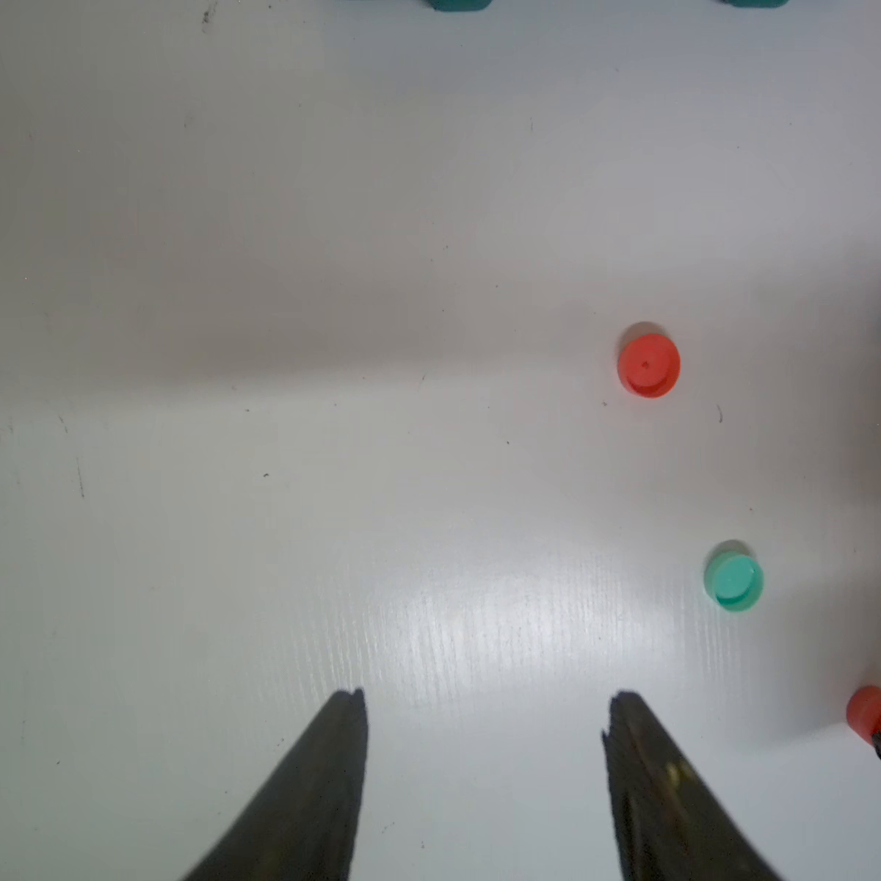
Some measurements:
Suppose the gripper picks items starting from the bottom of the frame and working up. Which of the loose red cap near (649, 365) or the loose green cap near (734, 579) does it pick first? The loose green cap.
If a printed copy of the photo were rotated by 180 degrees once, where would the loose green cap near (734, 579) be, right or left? Left.
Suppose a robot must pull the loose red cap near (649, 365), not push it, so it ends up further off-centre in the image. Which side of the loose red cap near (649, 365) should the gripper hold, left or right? Right.
